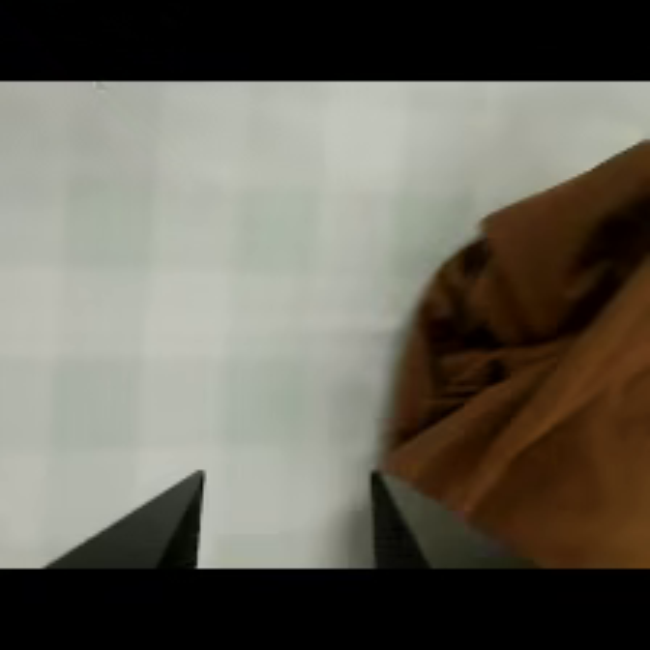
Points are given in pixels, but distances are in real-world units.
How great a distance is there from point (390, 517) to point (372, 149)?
228 mm

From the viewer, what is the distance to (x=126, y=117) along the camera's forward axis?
0.323m

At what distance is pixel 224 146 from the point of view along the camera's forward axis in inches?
13.02

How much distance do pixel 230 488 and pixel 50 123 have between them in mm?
195

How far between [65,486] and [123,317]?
0.084m

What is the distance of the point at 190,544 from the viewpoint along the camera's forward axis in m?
0.177

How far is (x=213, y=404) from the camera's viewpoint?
326mm

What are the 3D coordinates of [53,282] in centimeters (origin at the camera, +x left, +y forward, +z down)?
(10.8, 31.4, -3.7)

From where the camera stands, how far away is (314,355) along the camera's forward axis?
33.5 centimetres

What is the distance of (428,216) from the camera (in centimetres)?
34.9

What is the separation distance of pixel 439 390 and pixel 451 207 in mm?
98

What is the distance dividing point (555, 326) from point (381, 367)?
0.279 ft

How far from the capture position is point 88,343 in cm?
31.6

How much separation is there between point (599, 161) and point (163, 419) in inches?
10.70

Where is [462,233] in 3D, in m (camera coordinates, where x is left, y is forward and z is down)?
(-0.096, 0.353, -0.068)

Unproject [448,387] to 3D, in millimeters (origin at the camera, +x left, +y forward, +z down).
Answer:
(-84, 335, 13)

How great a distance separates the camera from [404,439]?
33.7 centimetres

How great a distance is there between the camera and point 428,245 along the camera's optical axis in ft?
1.143
